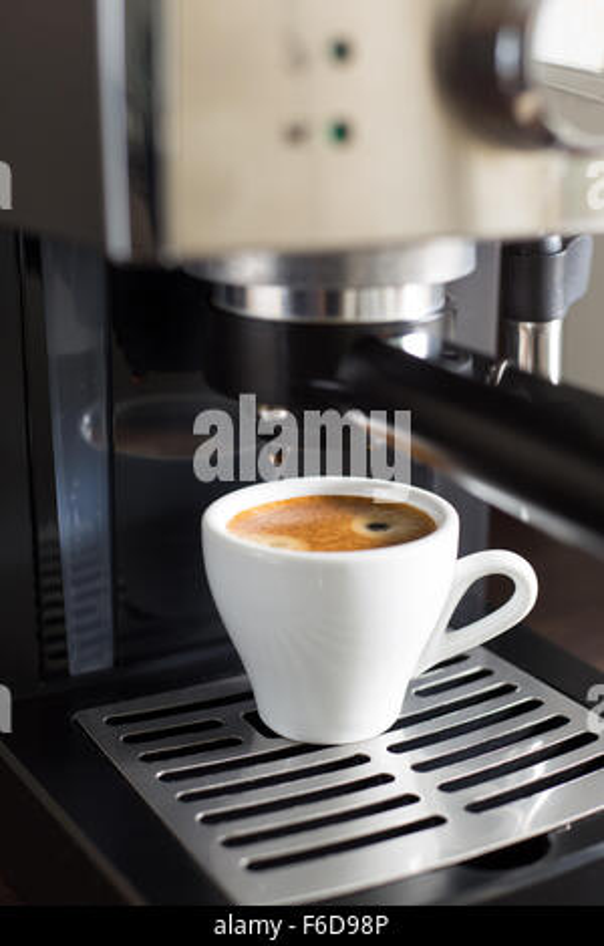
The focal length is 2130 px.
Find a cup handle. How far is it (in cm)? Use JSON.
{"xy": [494, 620], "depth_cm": 55.9}
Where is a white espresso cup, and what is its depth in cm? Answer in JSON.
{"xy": [347, 610], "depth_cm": 51.4}
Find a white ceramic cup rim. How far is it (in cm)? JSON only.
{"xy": [327, 488], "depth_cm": 56.2}
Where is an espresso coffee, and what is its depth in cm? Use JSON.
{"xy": [333, 524], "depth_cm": 54.4}
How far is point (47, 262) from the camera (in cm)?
52.0
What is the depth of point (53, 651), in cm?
55.7
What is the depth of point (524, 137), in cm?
41.9
